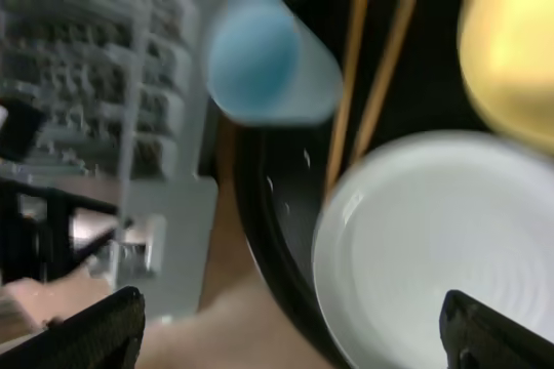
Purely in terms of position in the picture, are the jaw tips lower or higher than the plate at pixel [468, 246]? lower
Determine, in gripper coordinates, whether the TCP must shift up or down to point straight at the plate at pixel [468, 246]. down
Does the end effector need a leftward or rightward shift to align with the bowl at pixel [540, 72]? right
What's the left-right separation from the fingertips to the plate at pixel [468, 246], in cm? right: 11.7
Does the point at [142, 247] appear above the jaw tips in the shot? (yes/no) yes
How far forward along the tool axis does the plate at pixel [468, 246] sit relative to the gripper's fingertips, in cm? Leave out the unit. 11.2
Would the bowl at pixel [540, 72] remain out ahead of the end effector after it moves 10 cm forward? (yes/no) yes
